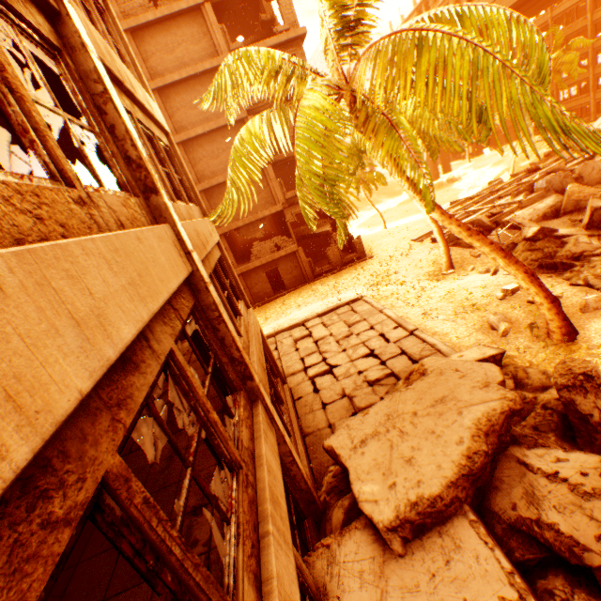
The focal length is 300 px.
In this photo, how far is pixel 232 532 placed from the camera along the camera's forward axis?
254 cm

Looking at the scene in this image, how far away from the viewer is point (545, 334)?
29.3ft

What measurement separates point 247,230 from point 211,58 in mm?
10602

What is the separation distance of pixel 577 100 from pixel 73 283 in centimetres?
6448

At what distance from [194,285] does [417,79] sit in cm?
548

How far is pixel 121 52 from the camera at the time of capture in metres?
7.10

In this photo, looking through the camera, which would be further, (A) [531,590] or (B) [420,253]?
(B) [420,253]

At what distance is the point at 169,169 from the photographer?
6.70 m

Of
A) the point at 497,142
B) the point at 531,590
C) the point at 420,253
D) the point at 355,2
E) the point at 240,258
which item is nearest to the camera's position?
the point at 531,590

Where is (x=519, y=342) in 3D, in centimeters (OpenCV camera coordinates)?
(664, 127, 910)

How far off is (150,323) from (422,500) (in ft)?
13.4

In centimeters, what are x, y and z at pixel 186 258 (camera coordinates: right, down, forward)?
(-154, -57, 407)

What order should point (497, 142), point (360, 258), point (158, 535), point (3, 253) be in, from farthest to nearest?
point (360, 258) > point (497, 142) > point (158, 535) > point (3, 253)

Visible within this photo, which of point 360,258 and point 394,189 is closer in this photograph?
point 360,258

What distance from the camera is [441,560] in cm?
371

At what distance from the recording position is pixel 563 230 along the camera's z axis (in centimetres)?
1262

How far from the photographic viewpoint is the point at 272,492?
3.46 meters

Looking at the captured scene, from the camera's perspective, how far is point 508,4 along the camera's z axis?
1281 inches

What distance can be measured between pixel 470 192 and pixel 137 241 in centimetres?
5180

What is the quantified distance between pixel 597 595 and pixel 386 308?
36.0ft

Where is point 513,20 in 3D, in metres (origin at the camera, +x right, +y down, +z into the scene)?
(4.51, -5.94, 6.37)

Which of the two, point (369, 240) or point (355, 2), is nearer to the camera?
point (355, 2)

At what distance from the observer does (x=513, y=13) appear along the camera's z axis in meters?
6.35
